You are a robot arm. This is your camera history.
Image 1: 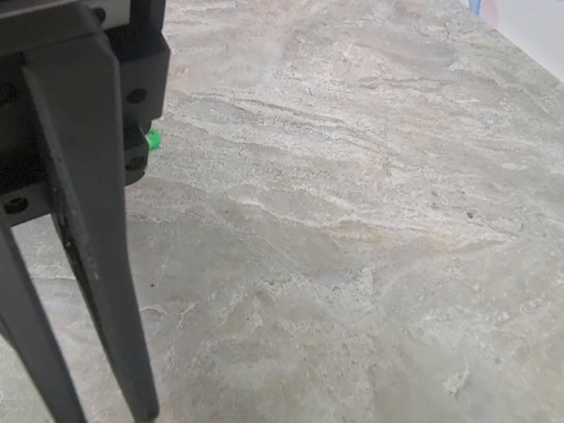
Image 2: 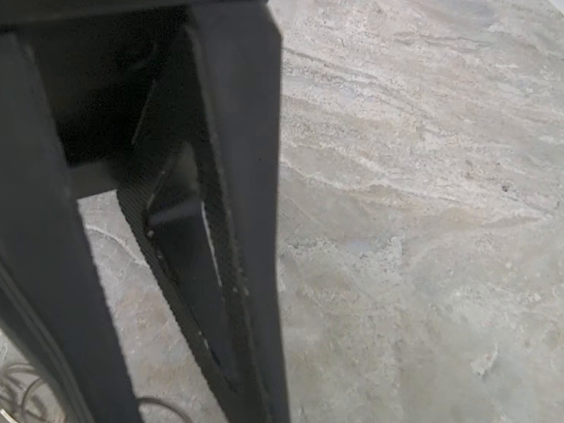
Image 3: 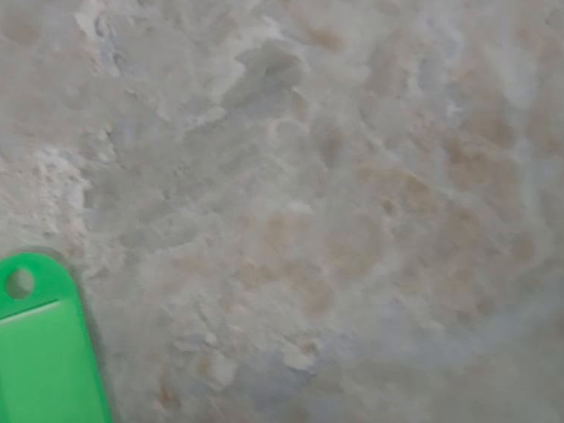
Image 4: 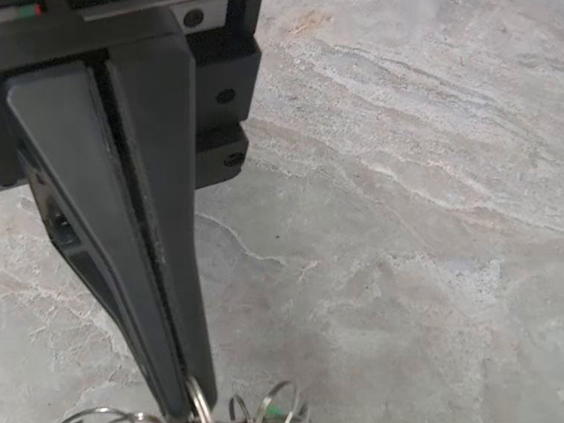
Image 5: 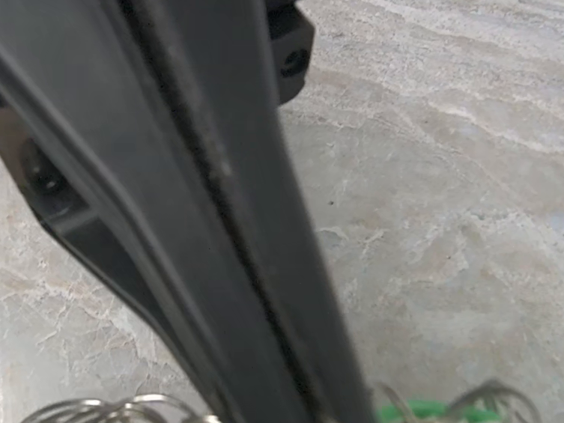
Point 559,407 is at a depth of 23.3 centimeters.
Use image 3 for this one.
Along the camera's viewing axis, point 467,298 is 11.2 centimeters out.
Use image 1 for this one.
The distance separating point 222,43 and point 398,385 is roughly 34.1 centimeters.
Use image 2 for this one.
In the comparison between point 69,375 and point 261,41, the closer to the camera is point 69,375.
